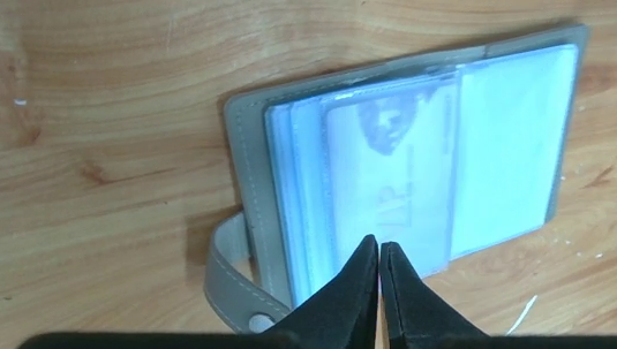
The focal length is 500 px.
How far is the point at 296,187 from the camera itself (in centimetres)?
17.7

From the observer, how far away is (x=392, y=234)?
0.670ft

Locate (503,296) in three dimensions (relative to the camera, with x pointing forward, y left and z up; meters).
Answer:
(0.281, -0.116, -0.073)

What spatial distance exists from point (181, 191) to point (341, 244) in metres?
0.064

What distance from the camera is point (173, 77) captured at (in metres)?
0.151

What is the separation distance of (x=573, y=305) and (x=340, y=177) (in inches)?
9.74

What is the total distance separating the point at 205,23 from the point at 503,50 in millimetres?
115

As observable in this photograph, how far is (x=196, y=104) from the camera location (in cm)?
15.7

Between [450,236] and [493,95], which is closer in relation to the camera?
[493,95]

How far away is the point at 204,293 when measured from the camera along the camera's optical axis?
0.586 feet

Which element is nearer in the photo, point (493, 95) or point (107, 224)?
point (107, 224)

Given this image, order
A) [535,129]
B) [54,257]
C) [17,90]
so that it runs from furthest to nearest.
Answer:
1. [535,129]
2. [54,257]
3. [17,90]

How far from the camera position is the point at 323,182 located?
0.589ft

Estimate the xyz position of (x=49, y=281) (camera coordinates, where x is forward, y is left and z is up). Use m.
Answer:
(0.163, 0.078, -0.033)

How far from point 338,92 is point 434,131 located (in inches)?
1.78

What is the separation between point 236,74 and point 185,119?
2.1cm

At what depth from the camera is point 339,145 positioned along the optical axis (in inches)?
6.89

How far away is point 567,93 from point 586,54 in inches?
1.02

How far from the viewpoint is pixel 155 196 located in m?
0.165

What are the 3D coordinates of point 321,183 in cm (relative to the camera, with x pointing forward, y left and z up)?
(17.9, -0.5, -0.3)

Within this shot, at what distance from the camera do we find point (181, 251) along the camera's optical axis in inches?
7.00

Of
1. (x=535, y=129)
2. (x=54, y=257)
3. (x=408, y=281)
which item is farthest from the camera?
(x=535, y=129)

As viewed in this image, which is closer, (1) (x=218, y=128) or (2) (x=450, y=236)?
(1) (x=218, y=128)
